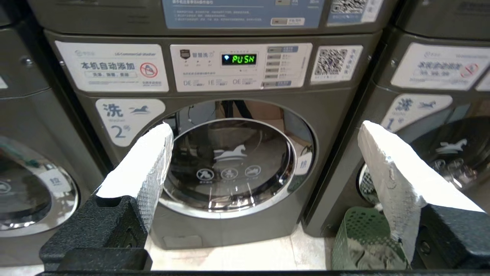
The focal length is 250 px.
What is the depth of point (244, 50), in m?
0.493
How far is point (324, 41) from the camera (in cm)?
51.0
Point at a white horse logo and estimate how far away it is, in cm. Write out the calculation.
Pixel: (448, 148)
Opposite edges: (435, 149), (464, 145)
Span in pixels = √((464 - 435)² + (149 - 145)²) = 29 px
Physical span ≈ 9.8 cm
Depth = focal length · physical span / span in pixels = 250 · 9.8 / 29 = 84.5 cm
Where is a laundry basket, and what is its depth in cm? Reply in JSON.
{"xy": [365, 227], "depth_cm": 108.5}
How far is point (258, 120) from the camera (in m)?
0.649
